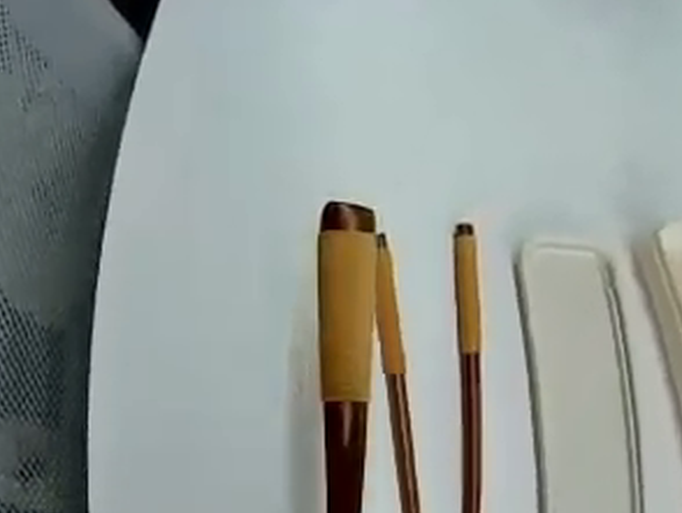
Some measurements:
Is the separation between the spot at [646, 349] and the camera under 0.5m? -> Yep
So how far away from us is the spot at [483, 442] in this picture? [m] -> About 0.185m
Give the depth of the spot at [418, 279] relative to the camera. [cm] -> About 21.3cm
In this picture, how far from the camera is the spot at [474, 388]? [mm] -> About 192mm
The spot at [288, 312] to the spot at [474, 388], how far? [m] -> About 0.083m
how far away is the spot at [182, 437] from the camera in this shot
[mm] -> About 176mm
